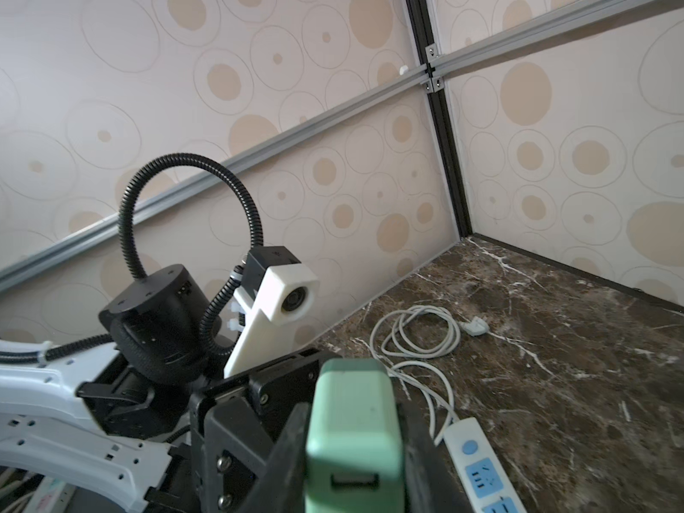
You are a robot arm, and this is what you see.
(1) distance from camera to the plug at <354, 426>? Use cm.
Solution: 7.6
(2) depth of the spot at pixel <602, 145>
Use cm.
Solution: 44.6
(3) Which of the spot at pixel <136, 161> and the spot at pixel <675, 406> is the camera farther from?
Solution: spot at pixel <136, 161>
(4) Any idea how far the spot at pixel <639, 190> is from the plug at <354, 426>? Use cm.
Solution: 60.2
